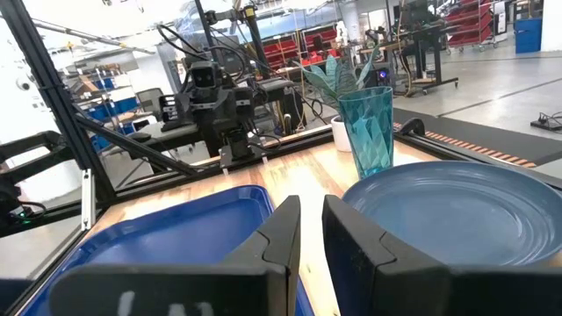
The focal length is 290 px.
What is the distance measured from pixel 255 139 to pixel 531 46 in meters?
6.487

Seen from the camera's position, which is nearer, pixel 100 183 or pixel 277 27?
pixel 100 183

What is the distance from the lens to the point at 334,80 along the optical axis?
655 millimetres

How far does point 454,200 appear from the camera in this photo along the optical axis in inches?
16.05

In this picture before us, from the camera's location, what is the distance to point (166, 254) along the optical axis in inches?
17.49

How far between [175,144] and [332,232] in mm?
1248

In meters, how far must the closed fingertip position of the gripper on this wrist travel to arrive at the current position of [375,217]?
0.339

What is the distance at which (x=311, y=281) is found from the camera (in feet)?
1.081

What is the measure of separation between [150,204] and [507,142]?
304.2cm

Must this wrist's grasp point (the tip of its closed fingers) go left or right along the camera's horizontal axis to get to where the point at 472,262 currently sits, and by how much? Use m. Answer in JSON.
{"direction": "right", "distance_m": 0.192}

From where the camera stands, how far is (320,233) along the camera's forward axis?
1.352ft

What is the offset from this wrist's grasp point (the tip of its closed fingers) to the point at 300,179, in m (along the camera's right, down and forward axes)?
(0.024, 0.023, 0.493)

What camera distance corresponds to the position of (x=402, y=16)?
464.5 cm

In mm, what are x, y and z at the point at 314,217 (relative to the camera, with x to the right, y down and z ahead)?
(49, 92, 455)

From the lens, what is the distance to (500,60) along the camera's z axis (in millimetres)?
5135

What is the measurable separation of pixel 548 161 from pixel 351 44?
3.142 metres

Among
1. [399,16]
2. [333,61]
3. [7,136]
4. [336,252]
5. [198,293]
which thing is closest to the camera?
[198,293]

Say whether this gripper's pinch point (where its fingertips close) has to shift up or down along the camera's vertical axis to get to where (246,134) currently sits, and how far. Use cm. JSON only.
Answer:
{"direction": "up", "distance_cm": 8.5}

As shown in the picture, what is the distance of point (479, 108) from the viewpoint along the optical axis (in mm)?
3461

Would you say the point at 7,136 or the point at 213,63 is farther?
the point at 7,136

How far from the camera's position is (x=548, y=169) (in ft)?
6.712

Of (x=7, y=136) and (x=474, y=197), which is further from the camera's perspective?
(x=7, y=136)

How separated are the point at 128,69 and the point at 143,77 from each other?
0.779ft

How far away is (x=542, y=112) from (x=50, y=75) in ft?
12.721

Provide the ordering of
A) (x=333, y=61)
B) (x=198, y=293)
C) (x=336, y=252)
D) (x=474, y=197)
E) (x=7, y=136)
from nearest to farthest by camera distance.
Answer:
(x=198, y=293) → (x=336, y=252) → (x=474, y=197) → (x=333, y=61) → (x=7, y=136)

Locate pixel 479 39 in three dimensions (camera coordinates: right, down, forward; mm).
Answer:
(3506, -2150, 5047)

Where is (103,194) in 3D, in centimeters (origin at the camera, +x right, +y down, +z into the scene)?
(-48.8, 9.3, 76.1)
